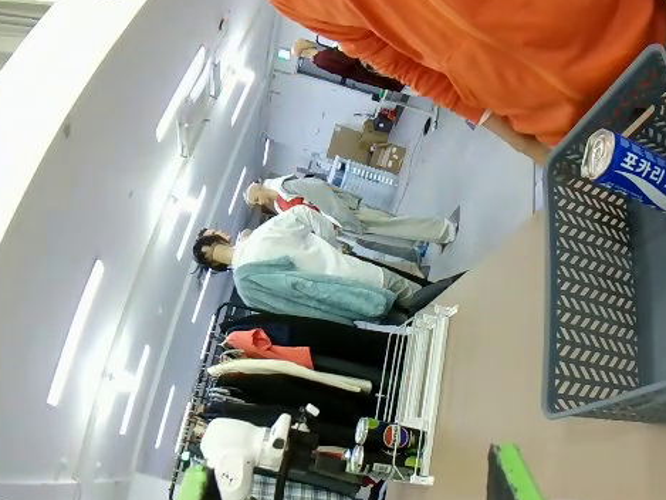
- What depth would a depth sensor at the camera report for point <625, 34>?
(a) 62.0 centimetres
(b) 163.2 centimetres
(c) 100.6 centimetres
(d) 264.7 centimetres
- a
- So how far away from us is point <494, 16> in this picture?
(a) 113.7 centimetres
(b) 63.7 centimetres
- b
- Q: distance between point <595, 22> and point <625, 34>?
(a) 2.7 centimetres
(b) 5.3 centimetres
- b
- Estimate how far from the lens point <482, 14> is.
(a) 110.2 centimetres
(b) 64.0 centimetres
- b
- Judging from the image, how far is point <494, 16> from point <615, 61>?
(a) 91.2 centimetres
(b) 19.2 centimetres
(c) 41.9 centimetres
- b
- So how far away from us is point <595, 22> in this picture?
(a) 61.5 centimetres
(b) 468.1 centimetres
(c) 121.0 centimetres
(d) 237.9 centimetres
- a
- Compute the depth of point <516, 46> in camera coordinates.
(a) 123.2 centimetres
(b) 35.0 centimetres
(c) 231.2 centimetres
(d) 65.7 centimetres
- d
